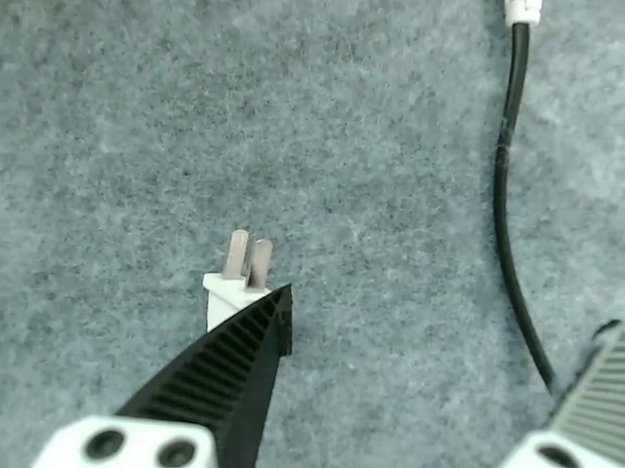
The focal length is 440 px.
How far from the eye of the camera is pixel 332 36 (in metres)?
0.137

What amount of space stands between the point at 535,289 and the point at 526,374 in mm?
25

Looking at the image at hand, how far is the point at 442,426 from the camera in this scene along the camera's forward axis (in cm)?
13.2

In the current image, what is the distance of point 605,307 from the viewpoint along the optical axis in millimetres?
128

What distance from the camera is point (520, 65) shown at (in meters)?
0.127

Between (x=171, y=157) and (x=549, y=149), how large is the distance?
0.378 ft

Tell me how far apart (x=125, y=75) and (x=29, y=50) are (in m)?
0.035

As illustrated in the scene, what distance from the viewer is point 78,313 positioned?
0.469 ft

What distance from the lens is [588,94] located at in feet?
0.427

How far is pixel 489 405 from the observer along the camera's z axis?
131 mm

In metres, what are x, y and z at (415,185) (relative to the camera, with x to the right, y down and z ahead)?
(0.031, -0.015, 0.134)

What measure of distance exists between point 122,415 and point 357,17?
0.125 meters

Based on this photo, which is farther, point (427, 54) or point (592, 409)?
point (427, 54)

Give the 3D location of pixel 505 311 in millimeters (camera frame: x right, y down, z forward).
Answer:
(57, 23, 131)

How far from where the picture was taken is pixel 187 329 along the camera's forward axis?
0.139m

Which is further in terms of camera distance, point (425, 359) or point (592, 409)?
point (425, 359)

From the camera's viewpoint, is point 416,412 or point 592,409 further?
point 416,412

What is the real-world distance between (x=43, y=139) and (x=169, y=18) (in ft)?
0.188

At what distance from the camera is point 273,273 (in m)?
0.137

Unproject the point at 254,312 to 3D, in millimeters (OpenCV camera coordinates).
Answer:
(-15, 20, 113)

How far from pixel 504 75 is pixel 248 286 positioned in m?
0.098
